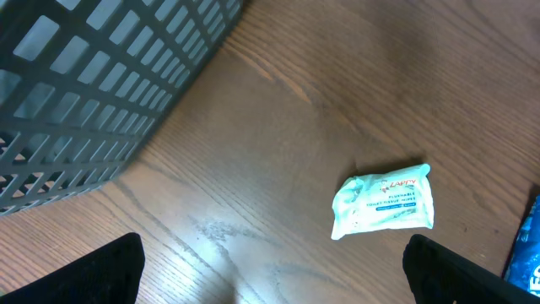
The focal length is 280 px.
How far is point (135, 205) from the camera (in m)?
0.377
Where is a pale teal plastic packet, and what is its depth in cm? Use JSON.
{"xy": [381, 201], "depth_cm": 33.7}
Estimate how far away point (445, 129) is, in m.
0.362
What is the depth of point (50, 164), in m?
0.218
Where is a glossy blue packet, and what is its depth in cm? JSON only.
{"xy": [521, 275], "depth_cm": 34.2}
